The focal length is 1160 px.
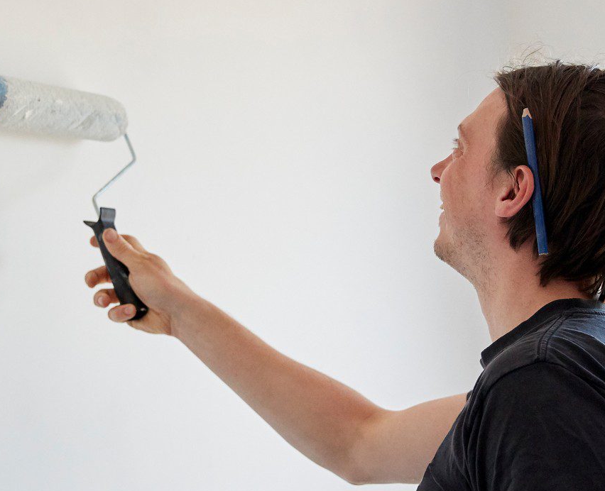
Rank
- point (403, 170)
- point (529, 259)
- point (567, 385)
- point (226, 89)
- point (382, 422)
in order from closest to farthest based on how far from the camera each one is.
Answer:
point (567, 385), point (529, 259), point (382, 422), point (226, 89), point (403, 170)

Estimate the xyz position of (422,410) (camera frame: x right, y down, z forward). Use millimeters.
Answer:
(141, 195, 1357)

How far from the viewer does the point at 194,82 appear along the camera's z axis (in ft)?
5.31

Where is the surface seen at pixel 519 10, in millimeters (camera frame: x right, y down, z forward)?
(442, -477, 2381)

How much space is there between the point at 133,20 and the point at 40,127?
271 millimetres

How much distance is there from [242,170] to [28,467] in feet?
1.79

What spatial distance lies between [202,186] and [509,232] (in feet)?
1.93

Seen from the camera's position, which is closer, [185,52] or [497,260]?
[497,260]

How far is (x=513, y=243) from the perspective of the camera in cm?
114

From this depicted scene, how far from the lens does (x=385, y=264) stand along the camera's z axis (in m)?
1.97

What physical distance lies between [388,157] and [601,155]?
90cm

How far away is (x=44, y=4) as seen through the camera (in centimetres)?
142

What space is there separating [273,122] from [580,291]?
731mm

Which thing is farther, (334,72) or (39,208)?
(334,72)

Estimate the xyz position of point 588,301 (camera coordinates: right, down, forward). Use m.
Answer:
(0.27, 0.05, 1.07)

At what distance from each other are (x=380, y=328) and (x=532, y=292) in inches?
32.8

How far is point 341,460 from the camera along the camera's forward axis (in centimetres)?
141

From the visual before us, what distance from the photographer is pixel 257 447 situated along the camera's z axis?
166 centimetres

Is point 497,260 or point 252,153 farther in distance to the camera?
point 252,153

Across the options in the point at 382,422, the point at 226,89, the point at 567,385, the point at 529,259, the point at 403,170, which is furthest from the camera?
the point at 403,170

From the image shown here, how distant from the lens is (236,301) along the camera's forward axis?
165cm

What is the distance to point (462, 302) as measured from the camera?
2.19 metres

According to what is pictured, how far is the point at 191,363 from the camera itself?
157cm
